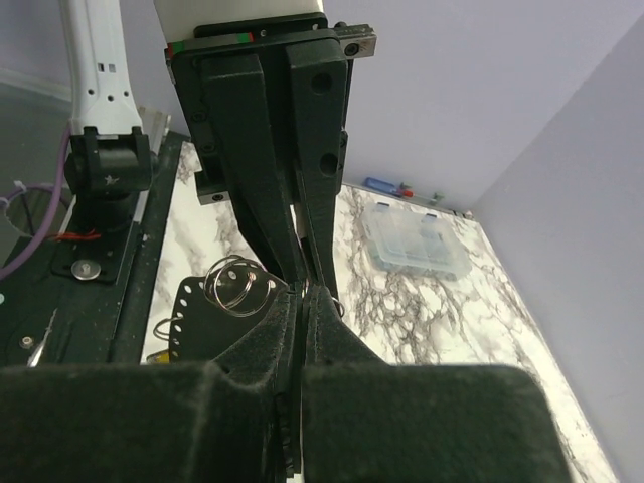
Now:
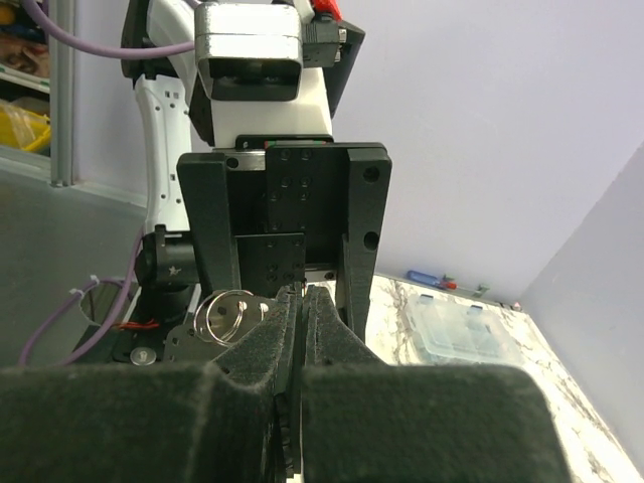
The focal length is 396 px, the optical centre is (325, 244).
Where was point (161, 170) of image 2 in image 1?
[86, 58]
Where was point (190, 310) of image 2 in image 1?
[136, 221]
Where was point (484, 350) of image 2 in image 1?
[435, 257]
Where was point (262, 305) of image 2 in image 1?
moved
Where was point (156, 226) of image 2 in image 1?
[85, 128]
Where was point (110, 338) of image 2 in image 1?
[46, 250]
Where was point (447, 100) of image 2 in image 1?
out of view
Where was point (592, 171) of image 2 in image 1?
[557, 78]
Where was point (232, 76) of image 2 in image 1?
moved
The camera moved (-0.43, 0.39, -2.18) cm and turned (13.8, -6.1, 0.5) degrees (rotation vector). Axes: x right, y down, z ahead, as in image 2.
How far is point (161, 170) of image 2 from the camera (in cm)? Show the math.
Same point in image 1: (86, 58)
Lens distortion: small
Without the rotation = (86, 58) rotated by (-13.8, 6.1, -0.5) degrees = (154, 173)
Parallax in x = 154 - 161 = -7 px, too small to triangulate
Depth ≈ 47.3 cm
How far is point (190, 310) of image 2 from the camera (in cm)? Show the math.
Same point in image 1: (136, 221)
Lens distortion: small
Without the rotation = (136, 221) rotated by (-13.8, 6.1, -0.5) degrees = (183, 318)
Parallax in y = 318 - 310 = 8 px, too small to triangulate
Depth ≈ 57.6 cm
